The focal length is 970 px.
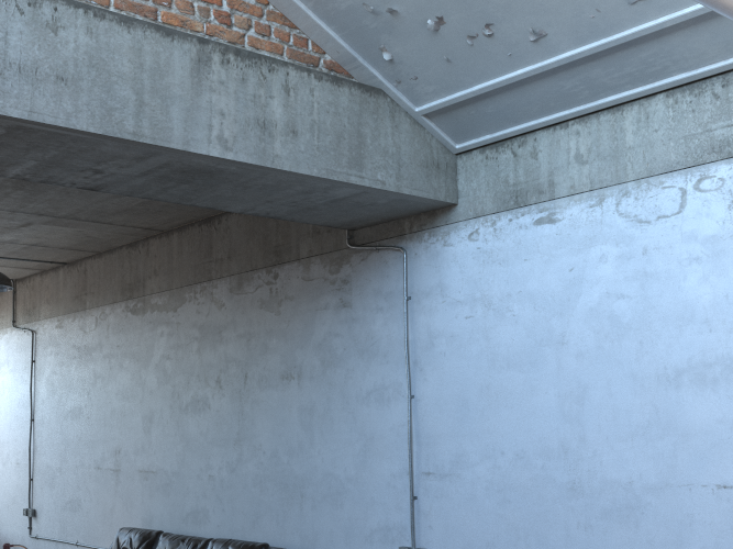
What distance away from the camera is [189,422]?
8969 millimetres

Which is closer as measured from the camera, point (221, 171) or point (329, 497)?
point (221, 171)

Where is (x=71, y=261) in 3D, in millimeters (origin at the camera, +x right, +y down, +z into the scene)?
(-3358, -143, 11096)

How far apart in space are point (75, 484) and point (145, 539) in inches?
87.5

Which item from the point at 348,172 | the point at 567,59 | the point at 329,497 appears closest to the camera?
the point at 567,59

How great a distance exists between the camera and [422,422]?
22.1 ft

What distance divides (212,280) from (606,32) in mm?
4669

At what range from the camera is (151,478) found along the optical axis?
9397 millimetres

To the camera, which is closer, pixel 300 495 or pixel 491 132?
pixel 491 132

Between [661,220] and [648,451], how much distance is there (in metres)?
1.30

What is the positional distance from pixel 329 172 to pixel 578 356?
1859 millimetres

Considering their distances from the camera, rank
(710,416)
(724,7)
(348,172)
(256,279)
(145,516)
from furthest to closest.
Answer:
(145,516) → (256,279) → (348,172) → (710,416) → (724,7)

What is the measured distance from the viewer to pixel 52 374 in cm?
1125

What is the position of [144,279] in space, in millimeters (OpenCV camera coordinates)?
(-2238, 51, 9810)

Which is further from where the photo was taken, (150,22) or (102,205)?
(102,205)

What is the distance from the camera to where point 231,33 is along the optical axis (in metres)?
5.69

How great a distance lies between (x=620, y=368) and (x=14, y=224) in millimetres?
5990

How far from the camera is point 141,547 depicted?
8.69 metres

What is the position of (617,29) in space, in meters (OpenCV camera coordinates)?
(1.34, -1.31, 5.27)

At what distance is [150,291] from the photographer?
31.9ft

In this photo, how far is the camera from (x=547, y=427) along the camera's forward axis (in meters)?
5.94

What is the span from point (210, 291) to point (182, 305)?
48cm

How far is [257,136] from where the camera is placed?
5583 mm
